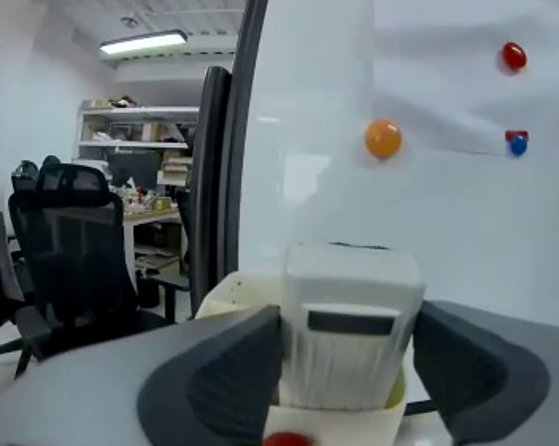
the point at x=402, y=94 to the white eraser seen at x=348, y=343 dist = 188 millimeters.
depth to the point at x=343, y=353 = 102 millimeters.
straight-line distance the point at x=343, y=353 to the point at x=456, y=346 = 49 millimeters.
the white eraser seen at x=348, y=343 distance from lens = 101 millimeters.
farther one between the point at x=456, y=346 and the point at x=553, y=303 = The point at x=553, y=303.
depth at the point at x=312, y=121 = 182 millimeters.
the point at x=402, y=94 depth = 163 millimeters.
